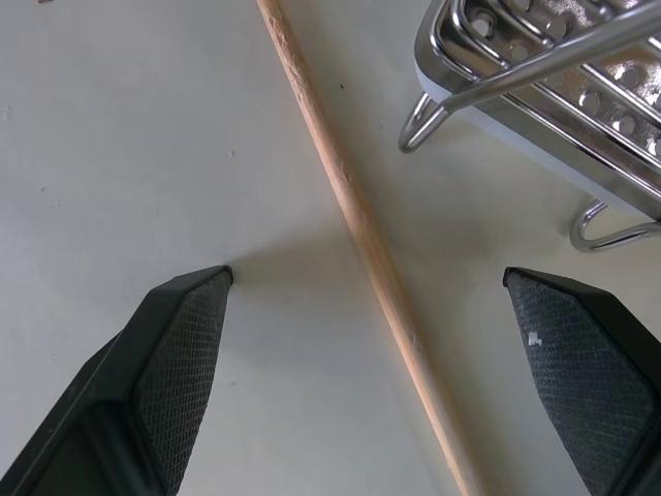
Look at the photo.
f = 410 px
Input: Estimate how far from the lens the surface at [186, 62] is.
Output: Close to 9.1 cm.
Input: Any idea how far the stick seen at [362, 222] is from the surface at [186, 62]?
Output: ~5.4 cm
Input: From the viewpoint of this shot, is the stick seen at [362, 222] under 20 cm away?
Output: yes
Input: Give me the depth of the surface at [195, 121].
Output: The camera is 9.3 cm from the surface at [195, 121].
Input: What distance separates the surface at [44, 143] from the surface at [195, 121]?
Output: Close to 3.4 cm.
Input: Find the distance between the surface at [603, 163] and the camera.
Output: Roughly 8.3 cm.
